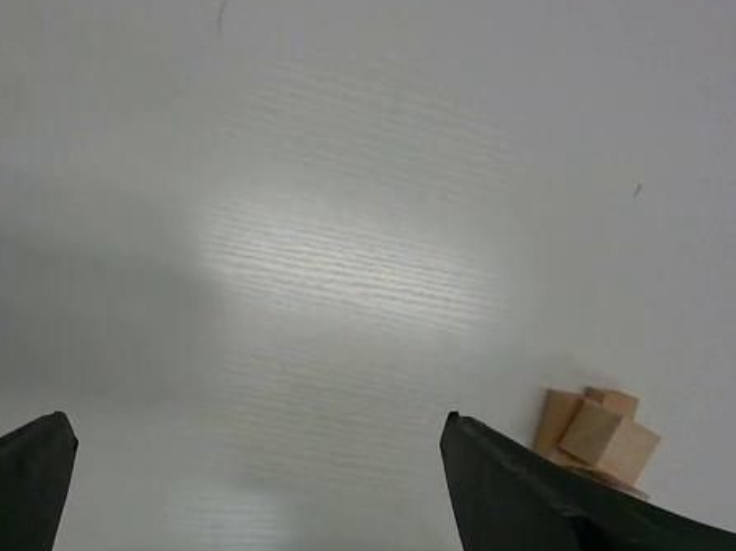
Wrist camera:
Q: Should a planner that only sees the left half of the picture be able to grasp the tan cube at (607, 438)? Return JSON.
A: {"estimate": "no"}
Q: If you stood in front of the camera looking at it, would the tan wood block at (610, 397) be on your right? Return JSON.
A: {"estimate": "no"}
